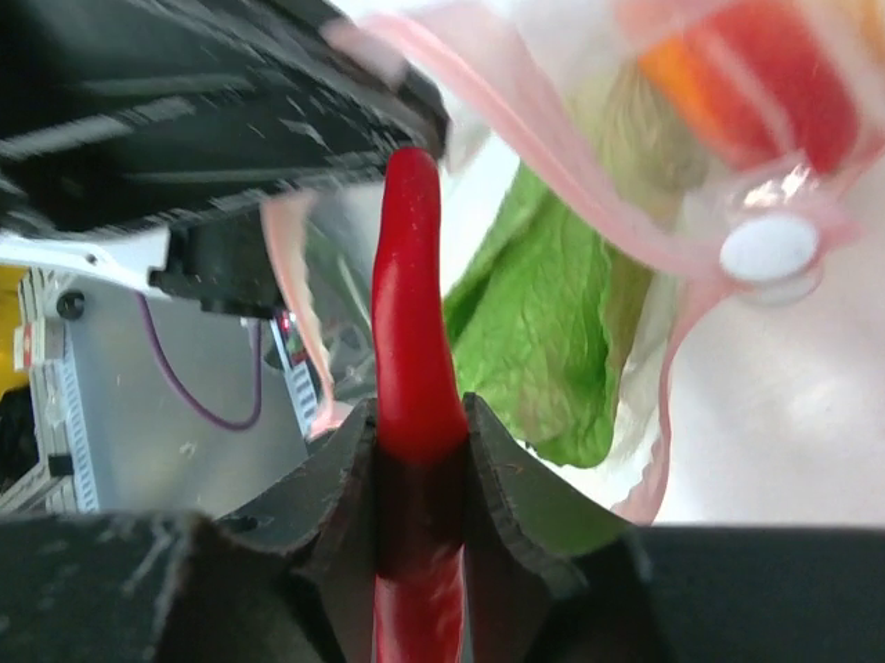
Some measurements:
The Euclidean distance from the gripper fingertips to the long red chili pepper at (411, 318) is 0.046 meters.
